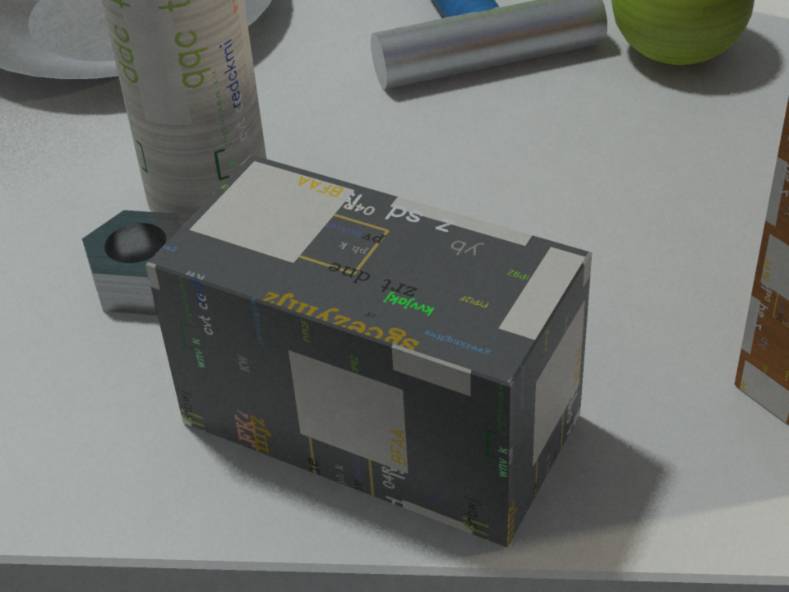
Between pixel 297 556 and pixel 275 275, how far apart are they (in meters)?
0.093

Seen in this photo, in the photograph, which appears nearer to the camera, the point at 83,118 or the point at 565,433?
the point at 565,433

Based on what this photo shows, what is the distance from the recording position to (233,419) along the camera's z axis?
1.483 feet

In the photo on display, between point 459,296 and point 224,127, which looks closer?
point 459,296

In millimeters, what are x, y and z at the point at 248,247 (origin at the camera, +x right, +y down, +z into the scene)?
(-47, -16, 420)

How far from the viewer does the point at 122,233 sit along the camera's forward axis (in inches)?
20.59

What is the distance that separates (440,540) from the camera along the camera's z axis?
0.427 m

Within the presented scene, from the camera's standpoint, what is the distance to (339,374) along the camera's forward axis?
1.333 feet

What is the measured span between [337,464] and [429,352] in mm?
76

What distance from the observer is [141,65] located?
491 millimetres

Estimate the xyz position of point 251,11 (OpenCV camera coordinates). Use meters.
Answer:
(-0.071, -0.141, 0.646)

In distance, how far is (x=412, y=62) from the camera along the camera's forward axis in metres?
0.605

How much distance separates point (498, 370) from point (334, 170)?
22.2 cm

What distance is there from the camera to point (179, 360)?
44.4 cm

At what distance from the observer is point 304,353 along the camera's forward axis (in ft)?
1.337

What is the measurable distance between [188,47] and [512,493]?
0.674 feet
